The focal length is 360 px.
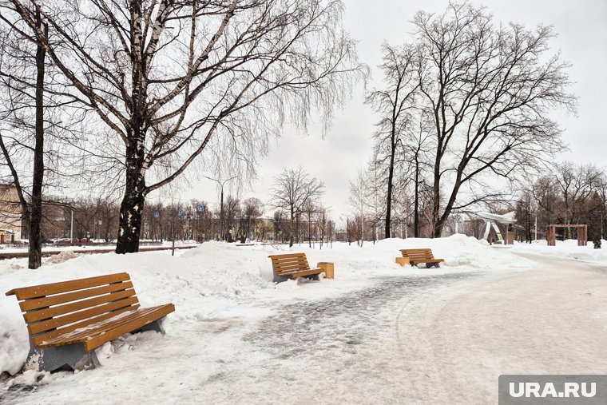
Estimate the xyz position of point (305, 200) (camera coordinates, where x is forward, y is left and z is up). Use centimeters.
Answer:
(3741, -21, 17)

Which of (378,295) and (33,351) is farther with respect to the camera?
(378,295)

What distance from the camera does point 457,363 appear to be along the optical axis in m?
3.74

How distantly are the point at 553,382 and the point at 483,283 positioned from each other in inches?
291

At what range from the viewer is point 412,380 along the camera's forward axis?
3293mm

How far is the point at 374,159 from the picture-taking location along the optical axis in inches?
1080

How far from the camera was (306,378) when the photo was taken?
3.36 metres

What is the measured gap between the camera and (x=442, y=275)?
11906 millimetres

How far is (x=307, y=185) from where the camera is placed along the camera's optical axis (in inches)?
1464

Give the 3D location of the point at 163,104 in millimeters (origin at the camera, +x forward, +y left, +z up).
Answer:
(8695, 3370, 2362)

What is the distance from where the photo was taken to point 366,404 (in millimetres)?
2828

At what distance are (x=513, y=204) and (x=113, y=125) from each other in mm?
23697

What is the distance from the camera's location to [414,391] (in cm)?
305

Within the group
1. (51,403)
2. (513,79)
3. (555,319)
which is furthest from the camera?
(513,79)

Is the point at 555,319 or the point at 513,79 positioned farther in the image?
the point at 513,79

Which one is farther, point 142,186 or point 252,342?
point 142,186

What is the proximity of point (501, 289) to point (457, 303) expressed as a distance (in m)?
2.74

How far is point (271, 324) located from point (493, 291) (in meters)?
6.08

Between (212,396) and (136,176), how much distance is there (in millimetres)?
6769

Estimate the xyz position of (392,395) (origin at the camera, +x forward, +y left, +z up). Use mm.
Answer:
(2979, -733, -1592)

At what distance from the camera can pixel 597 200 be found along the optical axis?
203 feet

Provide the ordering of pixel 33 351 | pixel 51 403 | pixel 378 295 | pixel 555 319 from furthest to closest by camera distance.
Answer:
1. pixel 378 295
2. pixel 555 319
3. pixel 33 351
4. pixel 51 403

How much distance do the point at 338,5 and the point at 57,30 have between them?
6262mm
